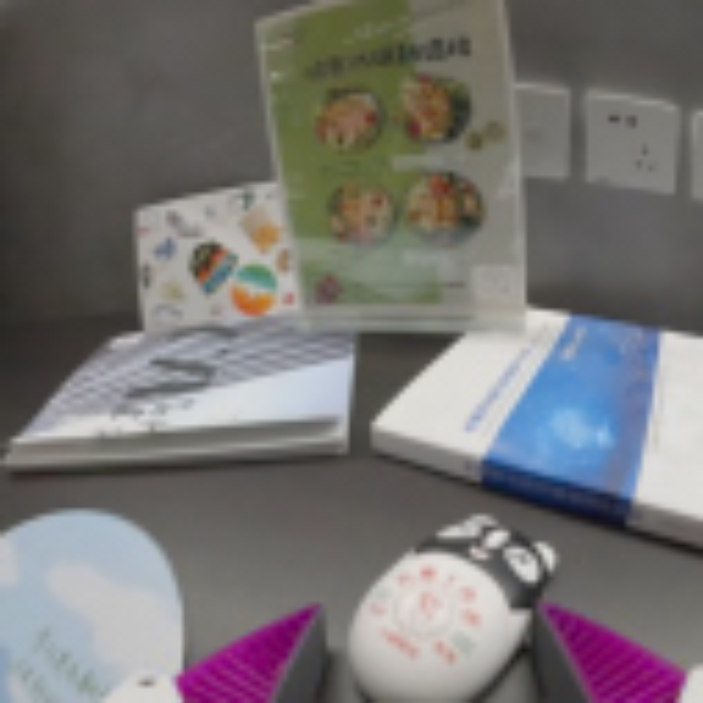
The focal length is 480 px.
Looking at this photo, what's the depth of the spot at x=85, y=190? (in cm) The spot at x=85, y=190 sits about 60.2 centimeters away.
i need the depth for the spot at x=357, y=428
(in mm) The depth is 330 millimeters.
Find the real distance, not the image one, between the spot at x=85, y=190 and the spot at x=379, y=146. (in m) Roughly 0.478 meters.
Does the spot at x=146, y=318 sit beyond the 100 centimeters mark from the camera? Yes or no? no
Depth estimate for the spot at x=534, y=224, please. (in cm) I'd say 42.4 centimeters.
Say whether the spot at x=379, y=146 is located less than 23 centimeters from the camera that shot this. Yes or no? no
